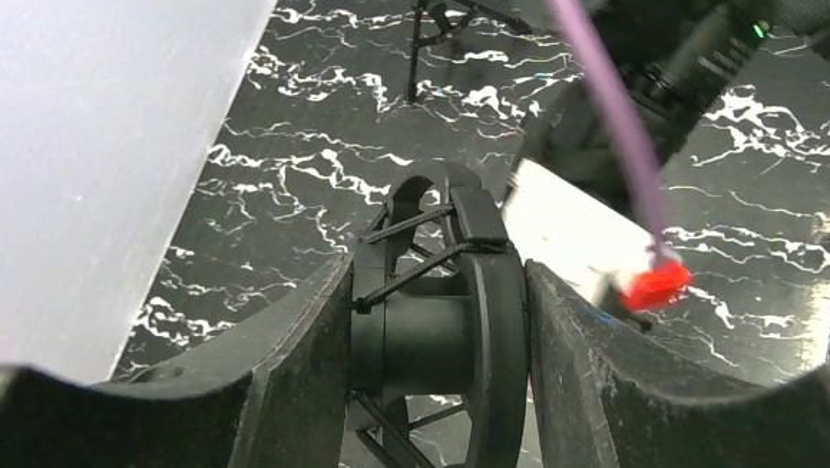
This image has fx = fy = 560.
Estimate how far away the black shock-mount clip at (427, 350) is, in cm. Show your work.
True size ≈ 4.0 cm
Edges: (351, 347), (528, 354)
Size in the image = √((528 - 351)² + (354 - 347)²) = 177 px
Distance = focal length × true size / size in the image = 560 × 4.0 / 177 = 12.7 cm
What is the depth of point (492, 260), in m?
0.12
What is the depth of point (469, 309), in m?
0.13
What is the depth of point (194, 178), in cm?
72.7
